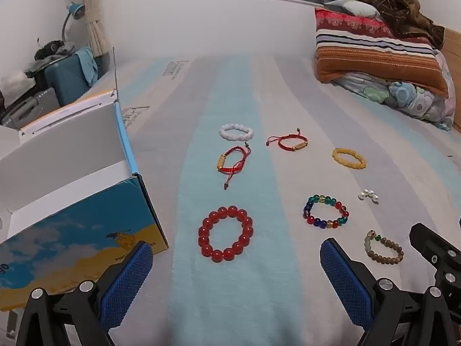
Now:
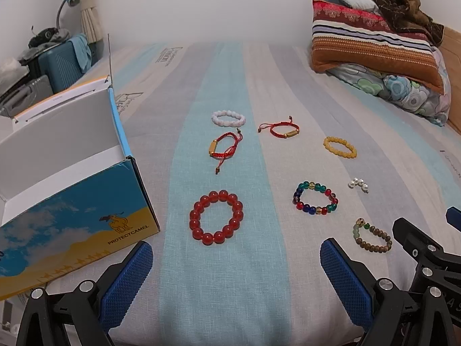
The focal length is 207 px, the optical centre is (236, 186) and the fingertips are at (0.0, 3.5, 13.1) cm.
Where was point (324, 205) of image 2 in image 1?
[335, 218]
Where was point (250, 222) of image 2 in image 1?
[260, 238]
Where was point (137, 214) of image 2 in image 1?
[145, 231]
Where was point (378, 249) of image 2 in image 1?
[390, 260]
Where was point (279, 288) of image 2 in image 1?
[291, 306]
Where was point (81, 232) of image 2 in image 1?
[88, 248]
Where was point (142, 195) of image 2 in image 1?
[149, 212]
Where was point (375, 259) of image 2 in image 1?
[387, 271]
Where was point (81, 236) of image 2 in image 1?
[88, 252]
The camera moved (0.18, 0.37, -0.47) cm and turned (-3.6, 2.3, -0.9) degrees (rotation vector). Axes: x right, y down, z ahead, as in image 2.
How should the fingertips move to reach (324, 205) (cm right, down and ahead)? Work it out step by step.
In image 1: (335, 218)
Lens distortion: too large to triangulate
Estimated depth ≈ 28.0 cm
Right of the camera ≈ 12.8 cm
Down from the camera ≈ 2.7 cm
From the fingertips = (right, down, depth) − fingertips = (12.8, 2.7, 28.0) − (0.0, 3.5, 13.1) = (12.8, -0.8, 14.9) cm
Between the fingers? no
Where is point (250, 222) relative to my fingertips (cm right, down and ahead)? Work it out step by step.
In image 1: (260, 238)
Lens distortion: small
Without the rotation = (260, 238) rotated by (3.6, -2.3, 0.9) degrees = (251, 225)
Parallax in y = 225 − 222 = 3 px, too small to triangulate
Estimated depth ≈ 25.7 cm
Right of the camera = (x − centre x) × depth ÷ focal length = (250 − 236) × 25.7 ÷ 207 = 1.7 cm
Down from the camera = (y − centre y) × depth ÷ focal length = (222 − 186) × 25.7 ÷ 207 = 4.5 cm
From the fingertips = (right, down, depth) − fingertips = (1.7, 4.5, 25.7) − (0.0, 3.5, 13.1) = (1.7, 1.0, 12.6) cm
Between the fingers? no
